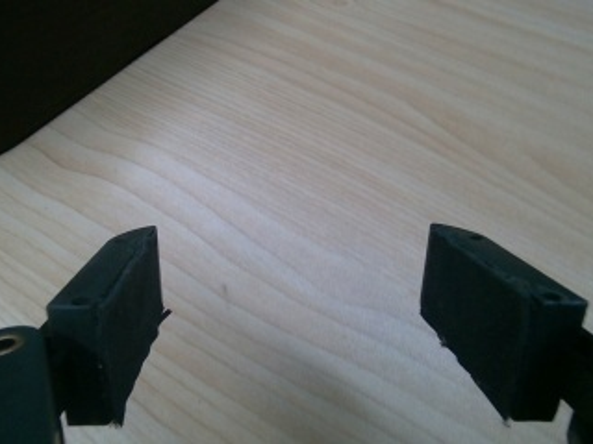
**What's the distance to the spot at pixel column 10, row 274 from the camera position?**
~14.2 centimetres.

**The spot at pixel column 536, row 93 and the spot at pixel column 112, row 315: which is further from the camera?**
The spot at pixel column 536, row 93.

**Camera distance of the spot at pixel column 12, row 95?**
~15.9 centimetres.

**Has the spot at pixel column 395, row 367 got more than 10 centimetres of space between it and the camera? Answer yes or no.**
Yes.

**Which object has the greater depth, the spot at pixel column 269, row 411 or the spot at pixel column 584, row 24?**
The spot at pixel column 584, row 24.

**how far is it the spot at pixel column 12, row 95 to the spot at pixel column 584, row 24**
~32.1 centimetres.

**how far between the spot at pixel column 536, row 93 and the spot at pixel column 10, row 274**
~26.4 centimetres.

